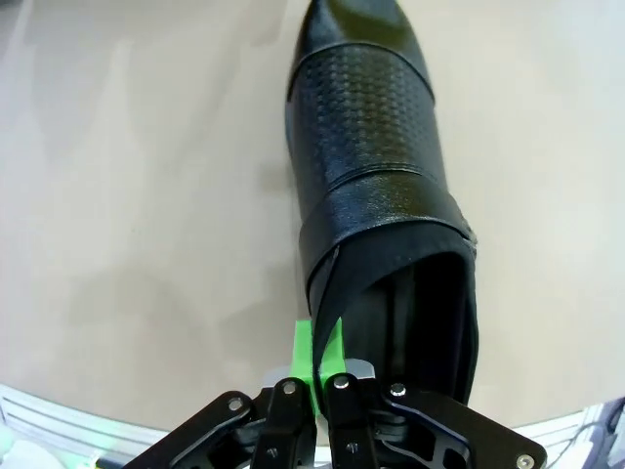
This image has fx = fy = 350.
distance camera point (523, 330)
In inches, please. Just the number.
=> 10.0
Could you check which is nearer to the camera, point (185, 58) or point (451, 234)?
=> point (451, 234)
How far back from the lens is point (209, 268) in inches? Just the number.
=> 8.7
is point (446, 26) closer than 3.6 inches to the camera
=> No
